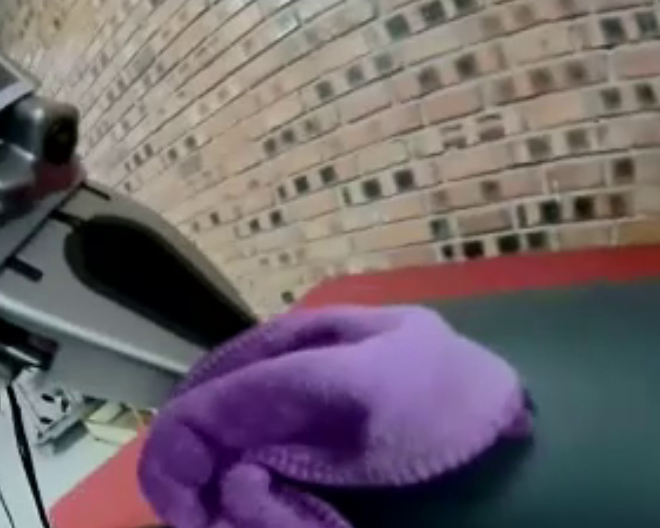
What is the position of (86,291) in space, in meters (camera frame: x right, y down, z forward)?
(-0.079, 0.006, 0.098)

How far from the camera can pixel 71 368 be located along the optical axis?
9.1 cm

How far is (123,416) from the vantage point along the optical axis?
149.2 cm

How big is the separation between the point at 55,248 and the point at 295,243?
0.906 metres

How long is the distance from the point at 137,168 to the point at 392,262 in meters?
0.920

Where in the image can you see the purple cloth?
(300, 411)

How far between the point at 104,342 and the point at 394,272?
0.567 m

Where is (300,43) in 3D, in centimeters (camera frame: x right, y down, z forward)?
(-4.4, -51.0, 79.7)

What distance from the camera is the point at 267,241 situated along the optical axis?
1041mm

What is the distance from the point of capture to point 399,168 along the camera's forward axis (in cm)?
82.1

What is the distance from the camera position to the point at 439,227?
2.727ft

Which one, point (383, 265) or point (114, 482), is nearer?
point (114, 482)

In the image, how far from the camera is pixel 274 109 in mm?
883

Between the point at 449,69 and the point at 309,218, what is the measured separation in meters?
0.468

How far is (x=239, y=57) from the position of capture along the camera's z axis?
0.862m

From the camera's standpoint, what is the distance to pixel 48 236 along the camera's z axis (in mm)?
102

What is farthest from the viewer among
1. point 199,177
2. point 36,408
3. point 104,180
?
point 36,408

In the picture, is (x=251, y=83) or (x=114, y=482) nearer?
(x=114, y=482)
